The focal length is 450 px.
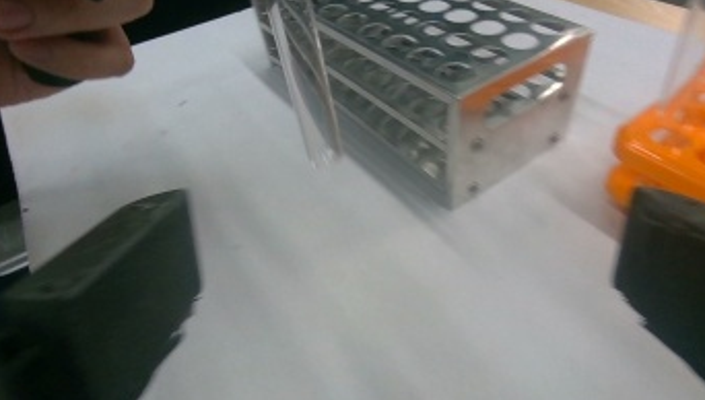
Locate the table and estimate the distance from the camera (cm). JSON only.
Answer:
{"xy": [372, 324], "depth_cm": 21.0}

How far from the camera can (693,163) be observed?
19.0 cm

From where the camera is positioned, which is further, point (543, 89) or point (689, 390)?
point (543, 89)

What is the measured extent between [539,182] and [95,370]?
0.251 meters

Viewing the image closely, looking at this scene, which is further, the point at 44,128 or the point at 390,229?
the point at 44,128

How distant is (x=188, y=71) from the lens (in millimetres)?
422

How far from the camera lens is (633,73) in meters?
0.332

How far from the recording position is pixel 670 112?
0.706 feet

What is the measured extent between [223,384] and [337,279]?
2.82 inches

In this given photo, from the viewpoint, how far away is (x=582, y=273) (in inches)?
8.44

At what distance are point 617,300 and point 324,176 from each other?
0.587 ft

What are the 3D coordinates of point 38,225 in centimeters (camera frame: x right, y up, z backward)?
(-20.0, -1.7, -29.4)

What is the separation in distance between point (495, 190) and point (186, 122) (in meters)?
0.242

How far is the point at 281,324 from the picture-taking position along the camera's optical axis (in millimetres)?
217

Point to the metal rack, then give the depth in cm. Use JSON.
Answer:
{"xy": [433, 77], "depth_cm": 22.3}

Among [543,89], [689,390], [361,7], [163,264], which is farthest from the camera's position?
[361,7]

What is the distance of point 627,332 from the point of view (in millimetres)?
189

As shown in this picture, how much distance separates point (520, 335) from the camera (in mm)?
196

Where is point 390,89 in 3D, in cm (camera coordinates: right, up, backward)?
(2.2, 6.4, -26.0)
